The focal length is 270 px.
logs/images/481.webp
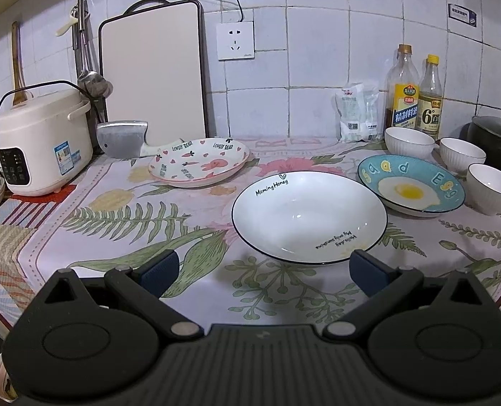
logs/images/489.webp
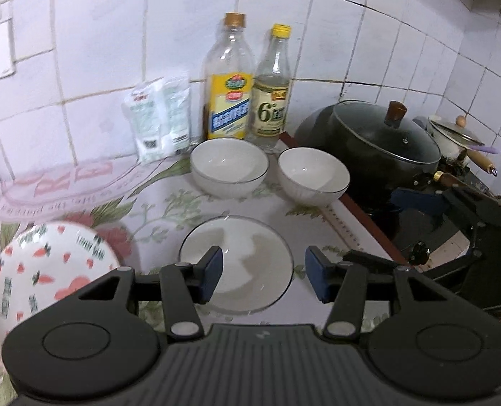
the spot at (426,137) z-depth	45.2 centimetres
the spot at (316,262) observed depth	12.2 centimetres
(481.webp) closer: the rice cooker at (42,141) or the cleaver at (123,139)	the rice cooker
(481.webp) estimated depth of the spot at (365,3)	46.3 centimetres
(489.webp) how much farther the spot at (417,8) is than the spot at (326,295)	36.9 centimetres
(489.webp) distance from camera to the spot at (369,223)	41.4 centimetres
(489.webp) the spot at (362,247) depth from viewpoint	37.8 centimetres
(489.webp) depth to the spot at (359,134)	43.0 centimetres
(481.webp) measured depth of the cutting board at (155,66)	54.3 centimetres
